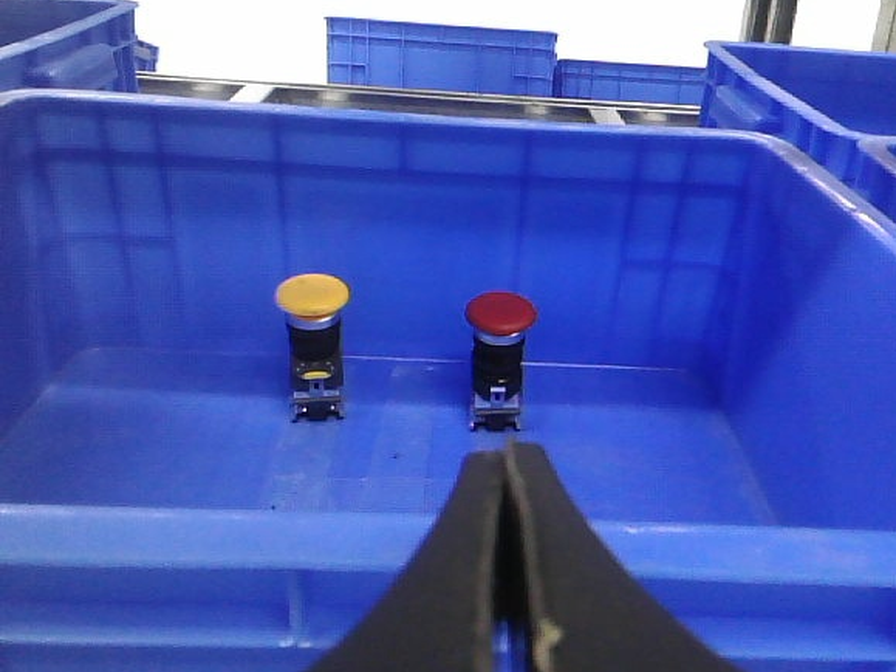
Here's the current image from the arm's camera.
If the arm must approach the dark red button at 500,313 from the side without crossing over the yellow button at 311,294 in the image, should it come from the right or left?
right
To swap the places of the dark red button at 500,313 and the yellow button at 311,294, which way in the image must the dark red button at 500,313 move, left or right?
left
